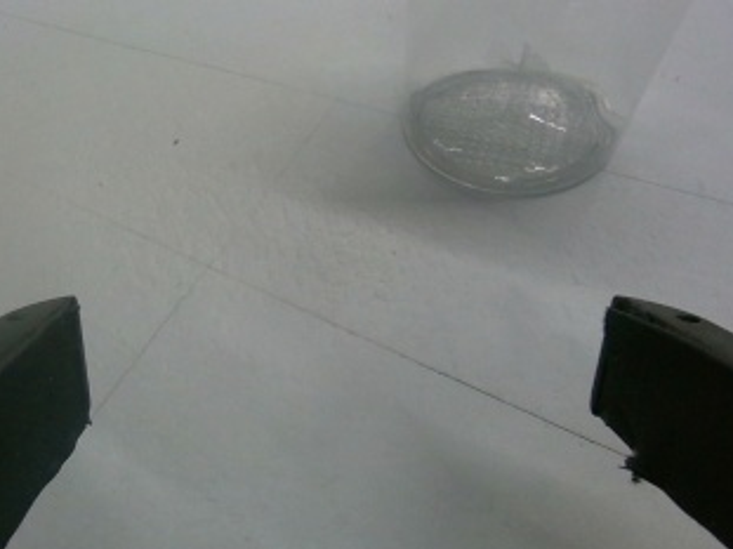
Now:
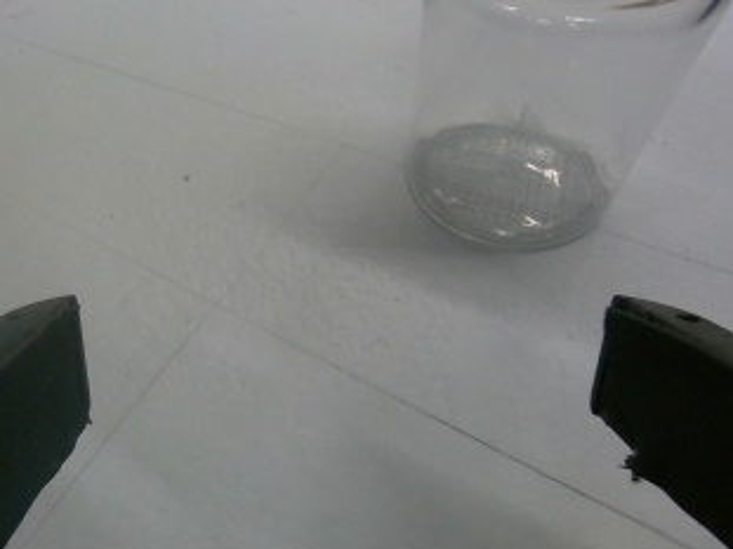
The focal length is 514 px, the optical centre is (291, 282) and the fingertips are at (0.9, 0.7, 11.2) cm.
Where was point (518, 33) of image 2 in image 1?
out of view
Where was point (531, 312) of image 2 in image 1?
[535, 258]
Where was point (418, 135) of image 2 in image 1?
[413, 85]
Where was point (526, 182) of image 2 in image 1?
[528, 126]
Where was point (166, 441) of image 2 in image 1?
[160, 405]
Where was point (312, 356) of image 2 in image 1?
[308, 314]
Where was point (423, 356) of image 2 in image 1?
[422, 309]
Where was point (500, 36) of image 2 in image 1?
out of view
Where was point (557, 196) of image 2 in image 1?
[561, 139]
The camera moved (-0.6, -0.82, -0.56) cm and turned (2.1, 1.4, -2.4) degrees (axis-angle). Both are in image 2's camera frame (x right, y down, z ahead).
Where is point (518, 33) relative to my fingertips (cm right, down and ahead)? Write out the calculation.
In image 1: out of view, so can't triangulate
Depth by eye ≈ 14.4 cm
Right of the camera = (x - centre x) · depth / focal length = (518 - 291) · 14.4 / 514 = 6.4 cm
Down from the camera = (y - centre y) · depth / focal length = (33 - 282) · 14.4 / 514 = -7.0 cm
Offset = (right, down, depth) - fingertips = (6.4, -7.0, 14.4) - (0.9, 0.7, 11.2) = (5.5, -7.7, 3.2) cm
If I closed now, would that point be between the fingertips? no
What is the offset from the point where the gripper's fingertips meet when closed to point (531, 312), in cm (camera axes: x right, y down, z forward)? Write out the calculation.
In image 1: (535, 258)
Lens distortion: small
Without the rotation = (535, 258) rotated by (-2.1, -1.4, 2.4) degrees = (520, 287)
Disparity in y = 287 - 312 = -25 px
Pixels from centre = 287 - 282 = 5 px
Depth = (focal length · move down - pixels from centre · move ahead) / disparity = (514 · (-0.82) - 5 · (-0.56)) / (-25) = (-421.48 - (-2.8)) / (-25) = -418.68 / (-25) = 16.7 cm
Right of the camera = (x - centre x) · depth / focal length = (531 - 291) · 16.7 / 514 = 7.8 cm
Down from the camera = (y - centre y) · depth / focal length = (312 - 282) · 16.7 / 514 = 1.0 cm
Offset = (right, down, depth) - fingertips = (7.8, 1.0, 16.7) - (0.9, 0.7, 11.2) = (6.9, 0.3, 5.5) cm
If I closed now, would that point be between the fingertips? no
